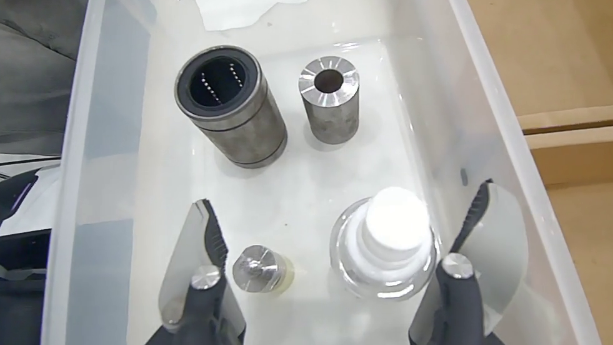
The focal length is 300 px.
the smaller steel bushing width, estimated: 1.4 inches
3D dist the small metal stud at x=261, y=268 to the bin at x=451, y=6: 6.5 inches
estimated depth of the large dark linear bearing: 6.4 inches
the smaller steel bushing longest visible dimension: 2.4 inches
